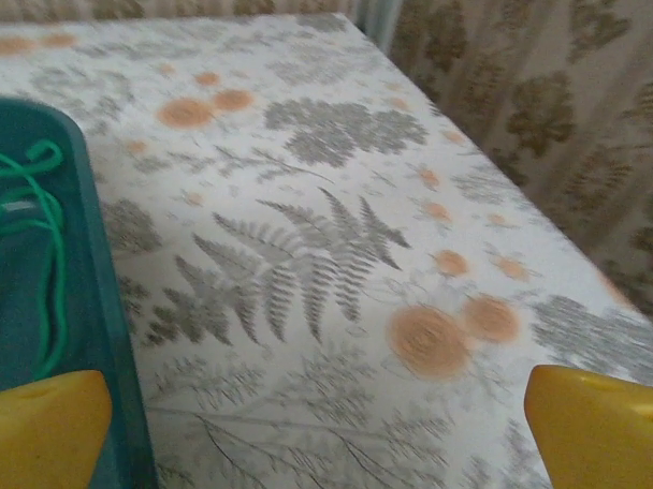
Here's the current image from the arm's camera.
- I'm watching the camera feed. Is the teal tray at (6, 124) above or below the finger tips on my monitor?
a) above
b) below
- a)
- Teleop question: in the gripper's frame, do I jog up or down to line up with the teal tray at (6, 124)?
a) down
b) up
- b)
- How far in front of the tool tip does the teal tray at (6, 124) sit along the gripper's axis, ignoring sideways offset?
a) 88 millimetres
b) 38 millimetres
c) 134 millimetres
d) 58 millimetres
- c)
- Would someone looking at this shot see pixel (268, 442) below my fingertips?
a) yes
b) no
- a)
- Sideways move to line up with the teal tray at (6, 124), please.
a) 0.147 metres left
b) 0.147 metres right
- a)
